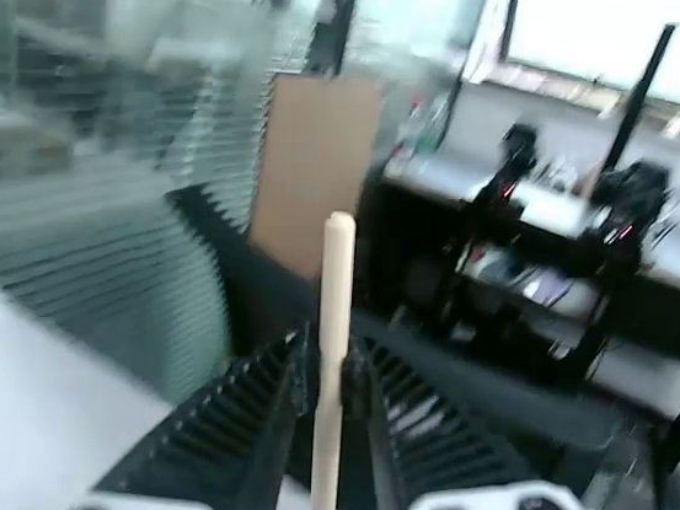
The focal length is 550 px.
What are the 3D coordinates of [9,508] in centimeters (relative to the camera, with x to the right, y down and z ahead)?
(-25.5, 19.5, 43.5)

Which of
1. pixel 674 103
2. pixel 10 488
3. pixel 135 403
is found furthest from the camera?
pixel 674 103

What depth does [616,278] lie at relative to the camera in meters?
1.054

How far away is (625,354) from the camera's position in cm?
170.4

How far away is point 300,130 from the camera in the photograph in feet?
3.531

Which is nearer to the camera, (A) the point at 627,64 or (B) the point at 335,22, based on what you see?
(B) the point at 335,22

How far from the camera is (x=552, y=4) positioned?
1634 millimetres

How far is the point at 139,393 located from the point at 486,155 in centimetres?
156.4

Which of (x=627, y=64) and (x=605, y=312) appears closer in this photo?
(x=605, y=312)

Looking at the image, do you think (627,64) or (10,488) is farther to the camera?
(627,64)

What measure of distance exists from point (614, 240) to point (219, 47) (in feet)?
2.584

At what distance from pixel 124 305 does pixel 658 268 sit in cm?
113.9

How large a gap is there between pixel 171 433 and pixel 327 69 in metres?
1.132

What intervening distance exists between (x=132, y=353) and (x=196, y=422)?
3.143ft

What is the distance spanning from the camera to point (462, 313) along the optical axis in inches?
52.38

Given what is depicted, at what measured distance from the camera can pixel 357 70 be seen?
4.093 feet

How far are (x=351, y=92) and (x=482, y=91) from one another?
2.752 feet

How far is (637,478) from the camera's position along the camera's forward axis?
1657 mm

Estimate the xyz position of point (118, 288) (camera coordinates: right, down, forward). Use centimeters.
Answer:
(-35.9, 5.4, 91.8)

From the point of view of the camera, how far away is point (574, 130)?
1.765 m

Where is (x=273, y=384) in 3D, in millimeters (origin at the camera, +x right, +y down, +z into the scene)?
(-13, 25, 108)

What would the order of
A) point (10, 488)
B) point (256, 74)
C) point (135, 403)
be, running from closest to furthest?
1. point (10, 488)
2. point (135, 403)
3. point (256, 74)

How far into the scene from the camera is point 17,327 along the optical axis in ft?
2.057
